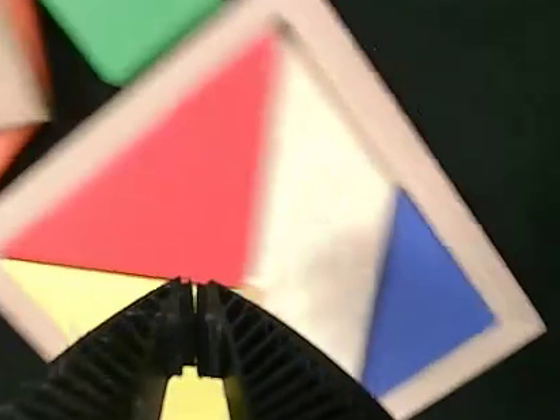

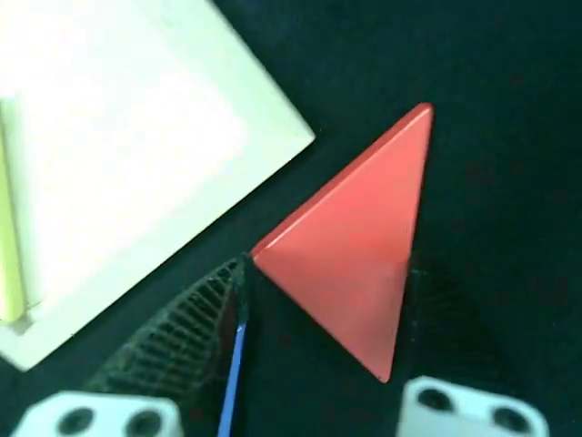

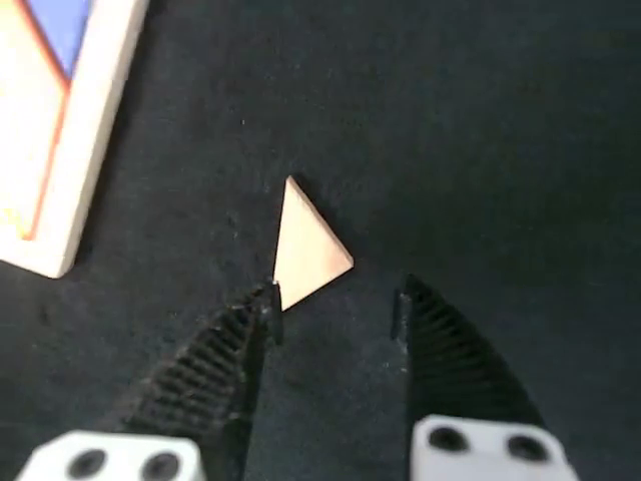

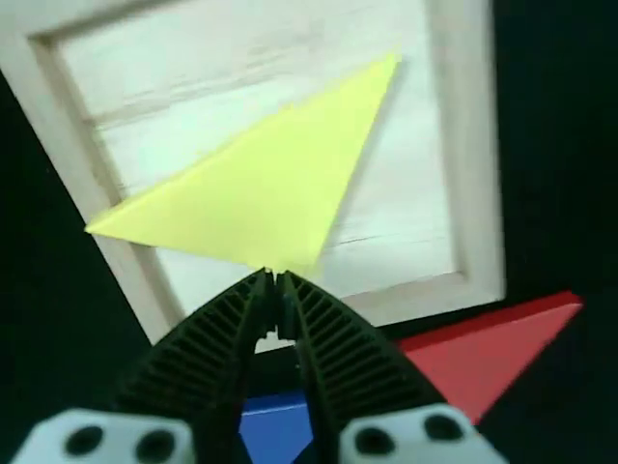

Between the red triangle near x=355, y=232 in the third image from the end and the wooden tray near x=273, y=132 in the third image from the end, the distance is 4 cm.
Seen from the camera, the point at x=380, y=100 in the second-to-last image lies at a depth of 14 cm.
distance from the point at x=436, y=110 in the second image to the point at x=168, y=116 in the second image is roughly 8 cm
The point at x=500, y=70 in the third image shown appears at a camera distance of 14 cm.
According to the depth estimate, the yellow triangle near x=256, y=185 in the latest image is 13 cm from the camera.
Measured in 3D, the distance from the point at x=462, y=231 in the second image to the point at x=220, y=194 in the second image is 8 cm.
